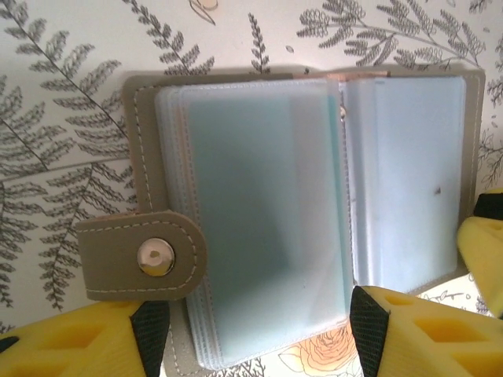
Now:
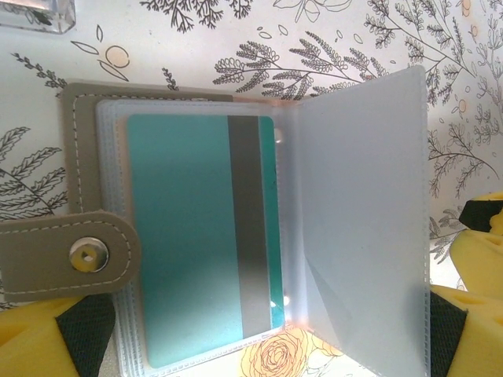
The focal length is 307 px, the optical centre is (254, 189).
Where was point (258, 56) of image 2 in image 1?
[344, 11]
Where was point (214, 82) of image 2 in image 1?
[297, 33]
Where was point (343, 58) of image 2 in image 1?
[432, 21]
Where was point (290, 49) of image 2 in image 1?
[377, 6]
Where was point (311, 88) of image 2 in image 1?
[395, 51]
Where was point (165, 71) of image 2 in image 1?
[251, 17]
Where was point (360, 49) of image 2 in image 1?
[452, 12]
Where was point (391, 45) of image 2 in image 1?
[486, 11]
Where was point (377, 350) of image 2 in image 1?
hidden
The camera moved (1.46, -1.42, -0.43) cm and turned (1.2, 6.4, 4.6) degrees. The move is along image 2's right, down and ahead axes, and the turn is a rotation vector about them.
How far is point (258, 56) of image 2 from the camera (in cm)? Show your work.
Match in image 1: (344, 11)
Lens distortion: small
Without the rotation = (344, 11) rotated by (-1.2, -6.4, -4.6) degrees = (293, 18)
Shift in y = 18 − 56 = -38 px
Pixels from centre = 18 − 189 = -171 px
Depth = (focal length × move down − pixels from centre × move ahead) ÷ shift = (307 × (-1.42) − (-171) × (-0.43)) ÷ (-38) = (-435.94 − 73.53) ÷ (-38) = -509.47 ÷ (-38) = 13.4 cm
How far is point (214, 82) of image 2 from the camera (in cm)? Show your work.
Match in image 1: (297, 33)
Lens distortion: small
Without the rotation = (297, 33) rotated by (-1.2, -6.4, -4.6) degrees = (250, 41)
Shift in y = 41 − 82 = -41 px
Pixels from centre = 41 − 189 = -148 px
Depth = (focal length × move down − pixels from centre × move ahead) ÷ shift = (307 × (-1.42) − (-148) × (-0.43)) ÷ (-41) = (-435.94 − 63.64) ÷ (-41) = -499.58 ÷ (-41) = 12.2 cm
